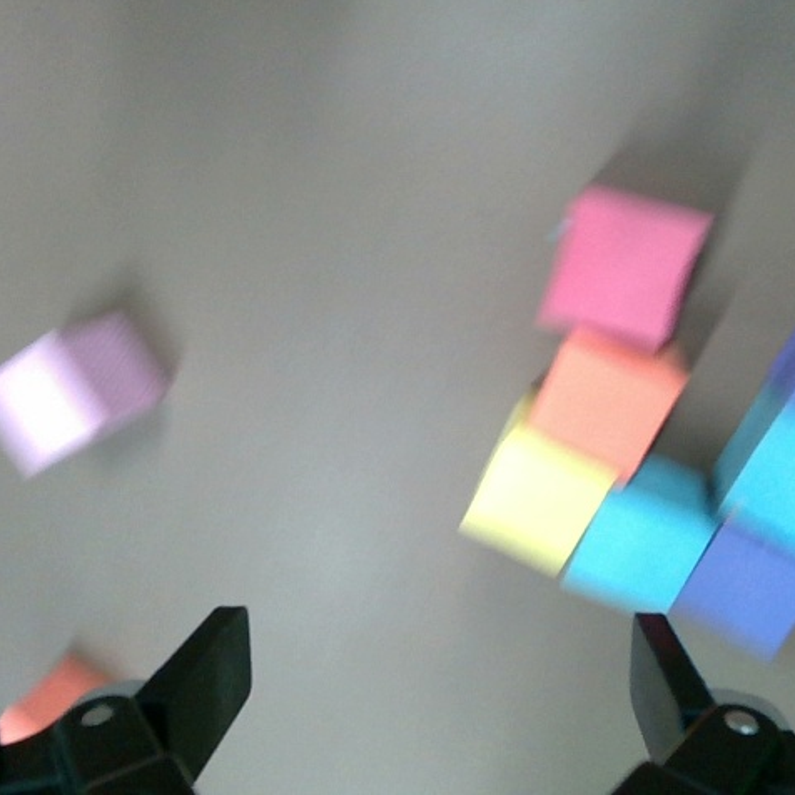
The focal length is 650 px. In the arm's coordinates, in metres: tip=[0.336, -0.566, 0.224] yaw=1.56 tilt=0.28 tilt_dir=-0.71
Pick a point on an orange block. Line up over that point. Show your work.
Orange block: pixel (605, 401)
Spot straight below the gripper: (524, 422)
Offset right in the picture ≈ 0.040 m
Offset up in the picture ≈ 0.013 m
Picture right, in the arm's axes = (cos(yaw), sin(yaw)) = (cos(1.56), sin(1.56)) = (0.011, 1.000)
Picture up, in the arm's axes = (-sin(yaw), cos(yaw)) = (-1.000, 0.011)
Move = offset right · picture right + offset up · picture up = 0.040 · (0.011, 1.000) + 0.013 · (-1.000, 0.011) = (-0.013, 0.040) m
Goal = tip + move = (0.336, -0.566) + (-0.013, 0.040) = (0.323, -0.526) m
Length of the move = √((-0.013)² + 0.040²) = 0.042 m
Lined up before moving (within 0.02 m)? 0.042 ≥ 0.02, so no
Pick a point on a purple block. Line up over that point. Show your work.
Purple block: pixel (89, 376)
Spot straight below the gripper: (524, 422)
Offset right in the picture ≈ -0.263 m
Offset up in the picture ≈ 0.012 m
Picture right, in the arm's axes = (cos(yaw), sin(yaw)) = (cos(1.56), sin(1.56)) = (0.011, 1.000)
Picture up, in the arm's axes = (-sin(yaw), cos(yaw)) = (-1.000, 0.011)
Move = offset right · picture right + offset up · picture up = -0.263 · (0.011, 1.000) + 0.012 · (-1.000, 0.011) = (-0.015, -0.263) m
Goal = tip + move = (0.336, -0.566) + (-0.015, -0.263) = (0.321, -0.829) m
Length of the move = √((-0.015)² + (-0.263)²) = 0.263 m
Lined up before moving (within 0.02 m)? 0.263 ≥ 0.02, so no
